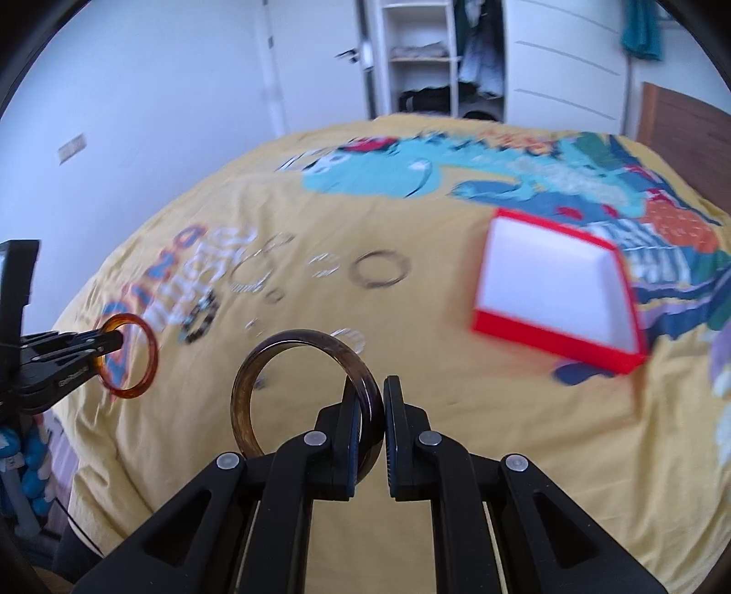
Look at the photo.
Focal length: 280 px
What's the distance from my viewpoint to the spot at pixel x=428, y=73 (cm)?
=> 133.7 cm.
quick q: the spot at pixel x=399, y=119 under 60 cm from the cam?
=> No.
Tell me the depth offset from the spot at pixel x=297, y=373 to the spot at pixel x=543, y=104. In cm, please.
=> 71.2 cm.
Let me know the depth of the spot at pixel x=284, y=85. In cm, please.
=> 169.2 cm.
how far away is the spot at pixel x=486, y=165 from the camera in this shot
In cm, please.
=> 57.7 cm.
Where along the depth axis is the spot at pixel x=167, y=315, counting from the camera (cm)?
=> 32.8 cm.
